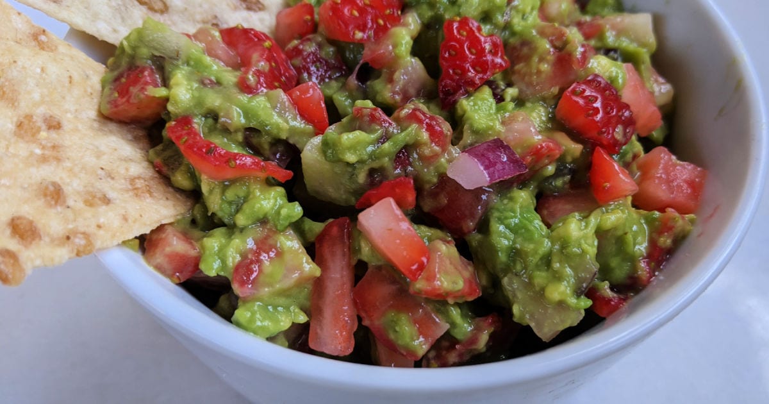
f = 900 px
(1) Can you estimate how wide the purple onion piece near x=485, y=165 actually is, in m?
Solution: 0.007 metres
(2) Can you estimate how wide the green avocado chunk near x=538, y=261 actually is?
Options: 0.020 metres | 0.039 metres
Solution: 0.020 metres
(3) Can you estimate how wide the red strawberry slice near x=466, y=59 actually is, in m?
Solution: 0.012 metres
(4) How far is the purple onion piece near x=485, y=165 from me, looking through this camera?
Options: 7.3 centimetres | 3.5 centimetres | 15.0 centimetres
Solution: 15.0 centimetres
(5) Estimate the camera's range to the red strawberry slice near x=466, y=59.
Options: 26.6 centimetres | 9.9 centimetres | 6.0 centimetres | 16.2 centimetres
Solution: 16.2 centimetres
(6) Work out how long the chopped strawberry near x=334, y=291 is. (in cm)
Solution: 2.2 centimetres
